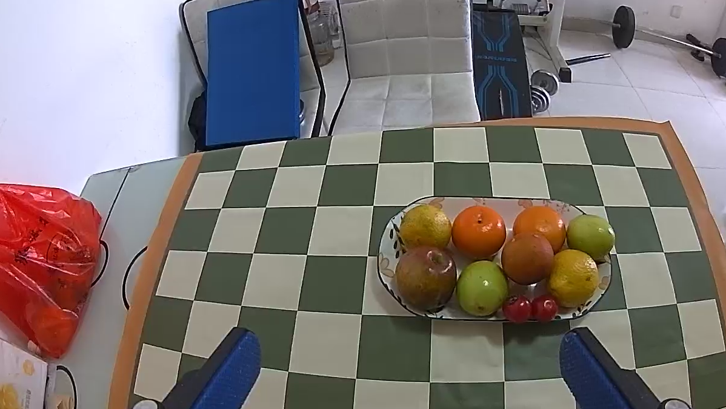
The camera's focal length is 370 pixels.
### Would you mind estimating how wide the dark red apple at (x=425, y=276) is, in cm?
6.3 cm.

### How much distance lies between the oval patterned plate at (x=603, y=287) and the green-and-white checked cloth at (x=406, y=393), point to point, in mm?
247 mm.

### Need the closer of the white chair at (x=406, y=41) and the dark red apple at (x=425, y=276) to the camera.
The dark red apple.

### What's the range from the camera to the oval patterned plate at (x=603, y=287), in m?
0.376 m.

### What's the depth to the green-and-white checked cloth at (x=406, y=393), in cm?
36.1 cm.

